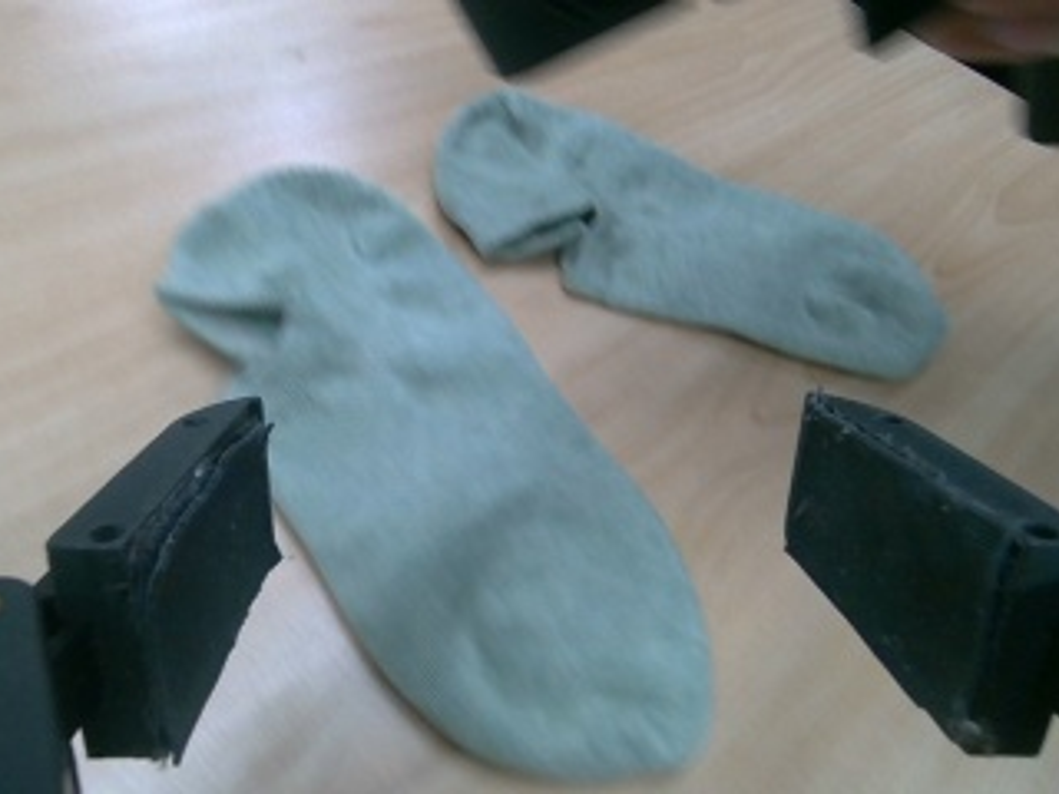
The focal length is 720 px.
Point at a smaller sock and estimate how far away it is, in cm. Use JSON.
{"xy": [716, 276], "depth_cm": 23.8}
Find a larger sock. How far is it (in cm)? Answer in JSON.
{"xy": [451, 530], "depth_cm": 17.1}
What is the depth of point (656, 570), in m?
0.173
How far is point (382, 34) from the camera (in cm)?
29.4
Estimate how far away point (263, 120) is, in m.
0.249
